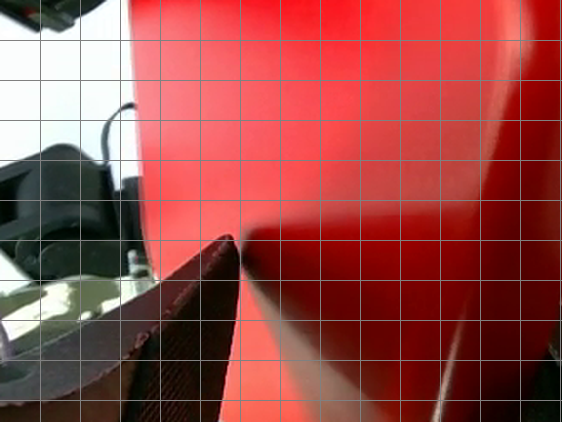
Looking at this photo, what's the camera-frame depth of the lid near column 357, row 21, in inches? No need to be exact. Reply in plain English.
3 in or so.
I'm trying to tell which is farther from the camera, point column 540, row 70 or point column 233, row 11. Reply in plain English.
Point column 233, row 11, by depth.
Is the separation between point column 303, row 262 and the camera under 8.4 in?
yes
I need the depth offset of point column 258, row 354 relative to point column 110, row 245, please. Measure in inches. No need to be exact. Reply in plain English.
About -13 in.
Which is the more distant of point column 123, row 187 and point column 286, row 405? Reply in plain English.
Point column 123, row 187, by depth.
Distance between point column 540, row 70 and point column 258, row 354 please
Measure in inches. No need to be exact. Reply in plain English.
4 in
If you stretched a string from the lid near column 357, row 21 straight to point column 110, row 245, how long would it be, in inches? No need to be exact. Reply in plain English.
They're about 16 in apart.
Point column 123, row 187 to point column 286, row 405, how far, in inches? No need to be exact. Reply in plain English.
That's roughly 16 in.
